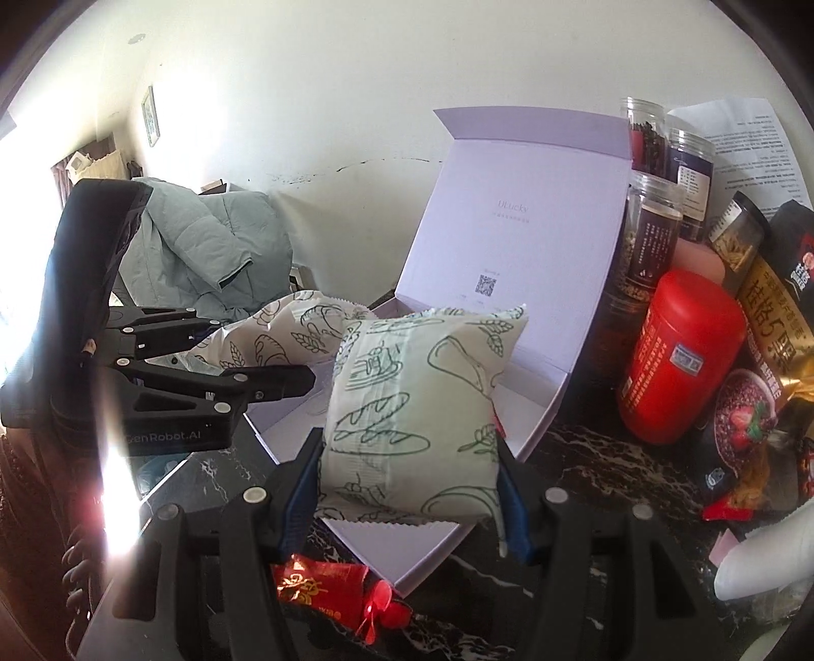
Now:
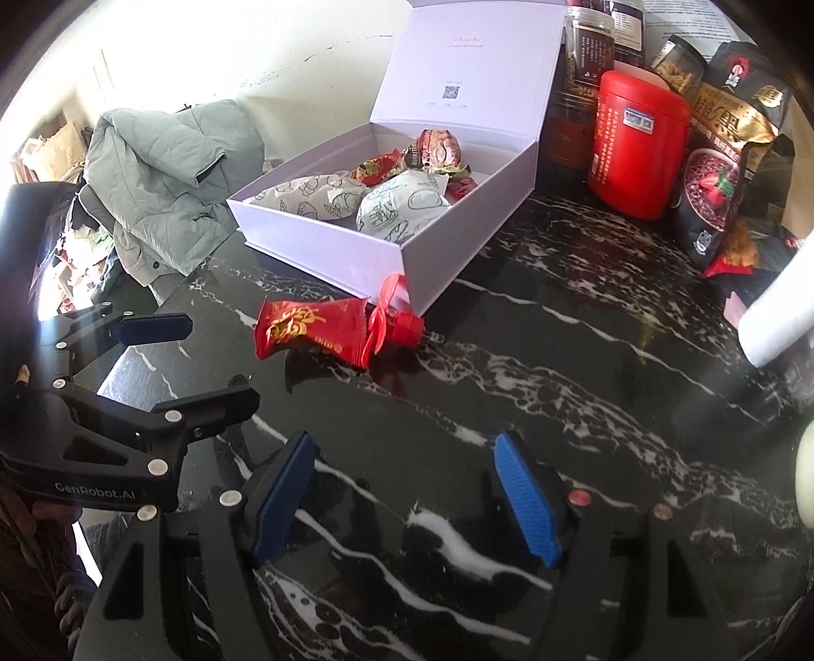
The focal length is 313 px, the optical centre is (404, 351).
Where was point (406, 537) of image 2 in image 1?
out of view
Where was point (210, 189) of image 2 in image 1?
[234, 294]
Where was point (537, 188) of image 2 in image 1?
[560, 410]
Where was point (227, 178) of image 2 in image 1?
[253, 284]
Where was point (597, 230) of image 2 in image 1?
[608, 477]
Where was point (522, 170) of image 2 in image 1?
[545, 421]
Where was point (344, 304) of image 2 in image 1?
[345, 573]
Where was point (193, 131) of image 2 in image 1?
[221, 227]
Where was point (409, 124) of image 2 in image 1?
[435, 318]
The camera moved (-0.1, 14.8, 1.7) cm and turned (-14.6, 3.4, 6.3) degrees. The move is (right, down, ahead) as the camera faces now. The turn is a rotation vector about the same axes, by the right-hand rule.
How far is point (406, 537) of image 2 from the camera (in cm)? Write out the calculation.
In image 1: out of view, so can't triangulate
Depth by eye ≈ 13.0 cm
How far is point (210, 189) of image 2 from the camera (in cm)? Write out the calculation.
In image 1: (234, 294)
Lens distortion: too large to triangulate
Depth by eye ≈ 61.6 cm
